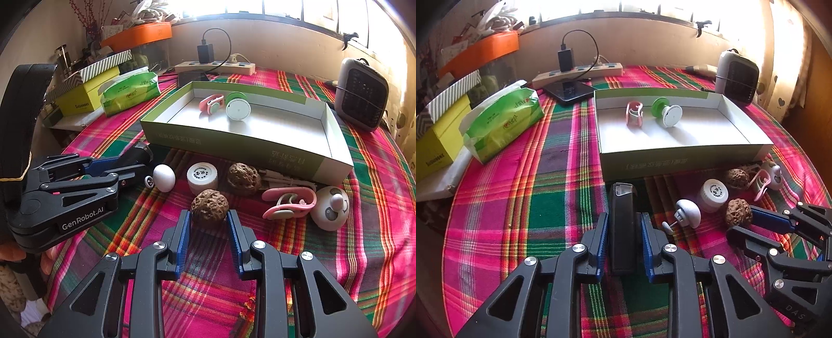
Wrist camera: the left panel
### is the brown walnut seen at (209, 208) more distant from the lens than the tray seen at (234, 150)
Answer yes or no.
No

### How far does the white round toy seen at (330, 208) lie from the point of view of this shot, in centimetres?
10.3 centimetres

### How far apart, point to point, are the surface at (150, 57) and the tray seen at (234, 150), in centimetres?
56.4 centimetres

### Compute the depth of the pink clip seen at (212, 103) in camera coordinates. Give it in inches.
8.8 inches

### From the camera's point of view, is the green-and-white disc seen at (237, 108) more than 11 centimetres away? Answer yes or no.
Yes

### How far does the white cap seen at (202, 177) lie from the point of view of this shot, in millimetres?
136 millimetres

